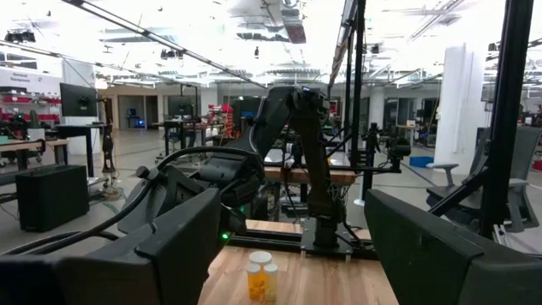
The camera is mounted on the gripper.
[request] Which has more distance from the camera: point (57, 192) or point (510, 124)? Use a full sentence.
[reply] Looking at point (510, 124) and point (57, 192), the one further back is point (57, 192).
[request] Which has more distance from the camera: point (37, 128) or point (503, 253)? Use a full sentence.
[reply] Looking at point (503, 253) and point (37, 128), the one further back is point (37, 128).
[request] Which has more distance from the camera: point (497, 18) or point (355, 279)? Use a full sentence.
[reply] Looking at point (355, 279) and point (497, 18), the one further back is point (497, 18).
